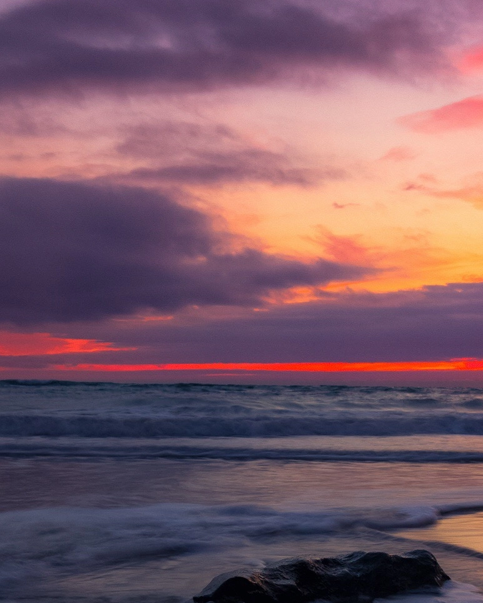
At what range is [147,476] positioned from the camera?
9307mm

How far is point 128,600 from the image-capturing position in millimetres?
4004

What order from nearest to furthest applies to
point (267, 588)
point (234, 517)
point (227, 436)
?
point (267, 588) → point (234, 517) → point (227, 436)

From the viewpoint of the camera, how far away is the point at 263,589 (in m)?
3.55

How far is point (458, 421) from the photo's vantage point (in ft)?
59.3

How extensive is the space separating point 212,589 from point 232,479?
5588mm

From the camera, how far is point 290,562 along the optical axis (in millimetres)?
3985

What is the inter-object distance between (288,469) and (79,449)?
4.32 meters

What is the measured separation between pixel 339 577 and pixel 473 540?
183 cm

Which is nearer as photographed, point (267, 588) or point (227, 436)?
point (267, 588)

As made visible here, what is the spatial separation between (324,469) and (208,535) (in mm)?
4761

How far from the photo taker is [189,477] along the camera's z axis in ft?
30.2

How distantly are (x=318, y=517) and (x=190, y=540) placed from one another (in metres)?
1.21

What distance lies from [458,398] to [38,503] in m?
24.0

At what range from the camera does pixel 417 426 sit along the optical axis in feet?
57.3

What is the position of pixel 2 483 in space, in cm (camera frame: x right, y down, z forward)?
(-259, 200, 868)

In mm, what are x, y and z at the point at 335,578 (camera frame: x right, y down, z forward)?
(470, 1384, 3881)

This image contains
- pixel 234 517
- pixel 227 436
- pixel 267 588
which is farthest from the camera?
pixel 227 436

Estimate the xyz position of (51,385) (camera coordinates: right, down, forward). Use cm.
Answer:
(-749, 342, 3207)

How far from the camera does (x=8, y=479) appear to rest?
9028mm

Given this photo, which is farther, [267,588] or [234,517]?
[234,517]

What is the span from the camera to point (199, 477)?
9.22 meters
